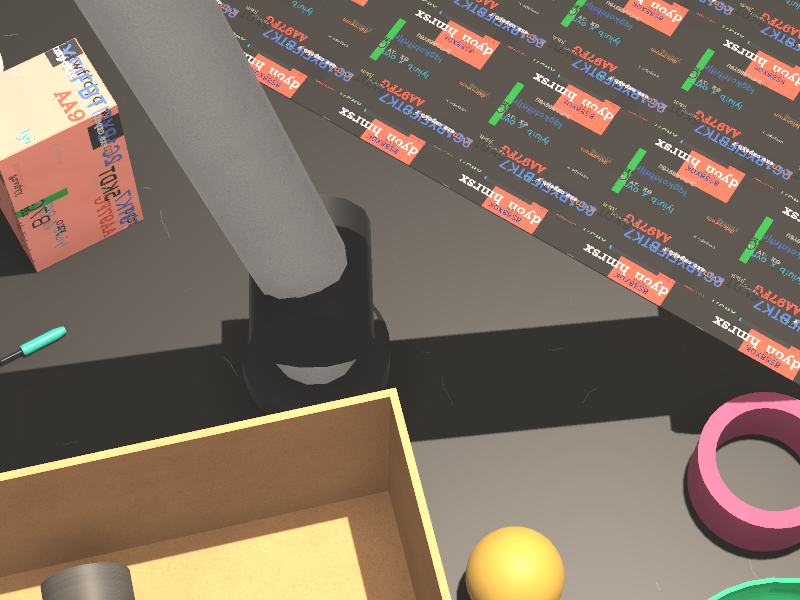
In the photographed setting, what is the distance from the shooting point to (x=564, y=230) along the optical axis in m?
2.246

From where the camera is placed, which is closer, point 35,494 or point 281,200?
point 281,200

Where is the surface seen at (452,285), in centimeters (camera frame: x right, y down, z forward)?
(3.9, -1.1, 136.7)

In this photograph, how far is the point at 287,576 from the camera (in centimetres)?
126.2

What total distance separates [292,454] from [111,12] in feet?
1.283

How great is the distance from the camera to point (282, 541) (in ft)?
4.178

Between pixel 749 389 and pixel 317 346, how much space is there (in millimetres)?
335

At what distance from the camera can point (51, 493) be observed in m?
1.150

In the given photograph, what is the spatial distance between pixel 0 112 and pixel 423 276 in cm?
33.4

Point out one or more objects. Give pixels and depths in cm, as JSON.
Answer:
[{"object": "plug", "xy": [36, 343], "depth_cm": 133.4}]

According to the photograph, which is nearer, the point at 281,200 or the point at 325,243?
the point at 281,200

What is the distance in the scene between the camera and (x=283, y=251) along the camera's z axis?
111.5cm

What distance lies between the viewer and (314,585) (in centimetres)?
126.0

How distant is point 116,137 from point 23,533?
282mm

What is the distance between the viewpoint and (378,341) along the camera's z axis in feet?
4.289

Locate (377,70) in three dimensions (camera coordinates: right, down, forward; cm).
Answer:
(-2.9, -29.4, 234.7)

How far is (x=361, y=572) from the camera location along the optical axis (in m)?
1.264
